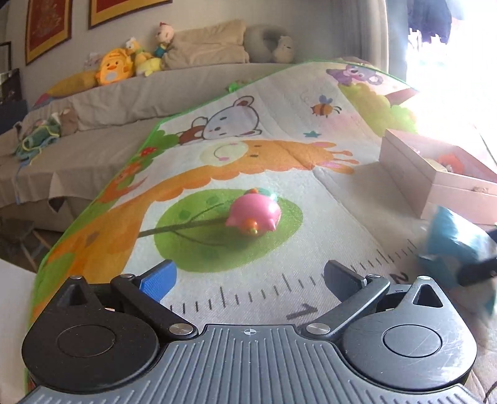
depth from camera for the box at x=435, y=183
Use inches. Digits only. 8
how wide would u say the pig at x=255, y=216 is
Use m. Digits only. 0.05
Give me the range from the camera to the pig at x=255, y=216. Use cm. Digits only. 21
